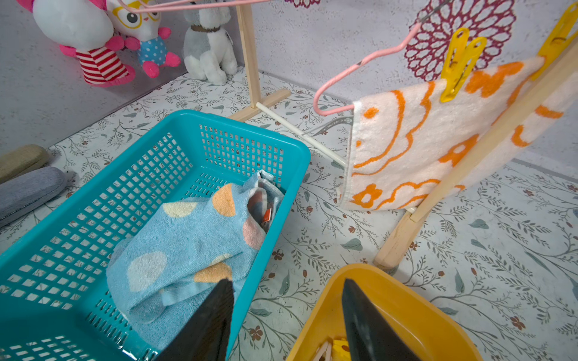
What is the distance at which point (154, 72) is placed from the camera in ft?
1.94

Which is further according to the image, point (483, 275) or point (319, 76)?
point (319, 76)

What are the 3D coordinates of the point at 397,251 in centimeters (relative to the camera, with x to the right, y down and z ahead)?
(16.9, 10.7, 30.9)

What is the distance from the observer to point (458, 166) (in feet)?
0.81

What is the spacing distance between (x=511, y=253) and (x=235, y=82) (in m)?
0.72

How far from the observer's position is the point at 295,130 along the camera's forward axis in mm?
478

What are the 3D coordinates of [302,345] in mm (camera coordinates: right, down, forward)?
(17, 170, 218)

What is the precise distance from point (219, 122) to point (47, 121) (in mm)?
517

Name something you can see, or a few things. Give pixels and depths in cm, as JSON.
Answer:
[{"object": "yellow tray", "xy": [422, 319], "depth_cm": 23.5}]

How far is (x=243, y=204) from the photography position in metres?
0.23

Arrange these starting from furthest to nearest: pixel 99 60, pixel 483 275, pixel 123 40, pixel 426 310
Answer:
pixel 123 40 > pixel 99 60 > pixel 483 275 > pixel 426 310

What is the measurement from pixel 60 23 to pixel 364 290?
730 mm

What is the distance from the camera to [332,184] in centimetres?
39.9

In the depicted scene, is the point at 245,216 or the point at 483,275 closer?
the point at 245,216

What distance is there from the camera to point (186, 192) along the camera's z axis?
385 mm

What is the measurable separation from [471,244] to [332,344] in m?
0.27

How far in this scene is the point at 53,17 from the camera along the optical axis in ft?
1.33

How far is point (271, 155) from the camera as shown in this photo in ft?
1.12
